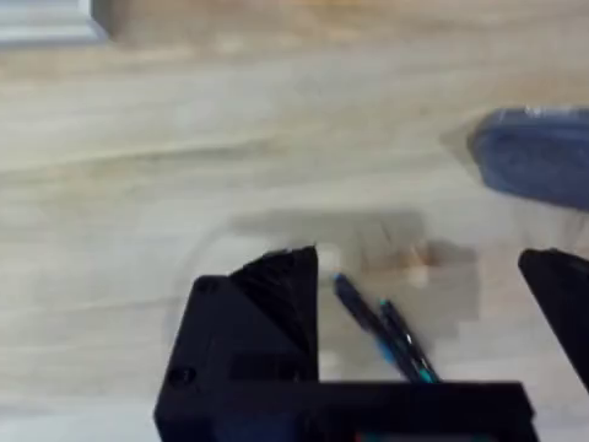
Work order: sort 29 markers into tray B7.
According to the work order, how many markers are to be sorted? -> 29 markers
What depth does the camera see the pens at pixel (381, 340) at? No need to be exact. Reply in plain English. -> Depth: 394 mm.
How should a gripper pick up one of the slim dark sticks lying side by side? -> Close the jaws gently across the middle of just one stick, keeping clear of its neighbour.
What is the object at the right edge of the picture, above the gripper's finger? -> It is a dark blue-grey object with a rounded end, possibly a case or pouch.
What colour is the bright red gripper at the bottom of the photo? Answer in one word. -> Black
